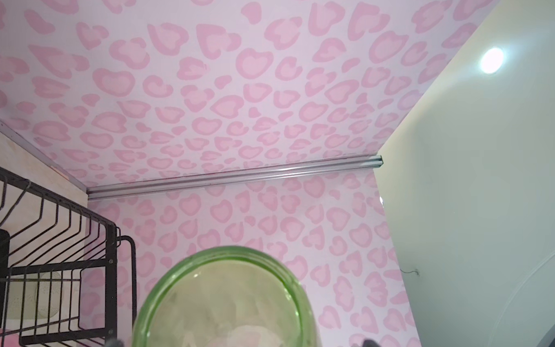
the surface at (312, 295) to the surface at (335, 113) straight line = 487 millimetres
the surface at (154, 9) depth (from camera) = 408 millimetres
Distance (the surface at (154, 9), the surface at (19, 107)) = 345 millimetres
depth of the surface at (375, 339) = 789 millimetres
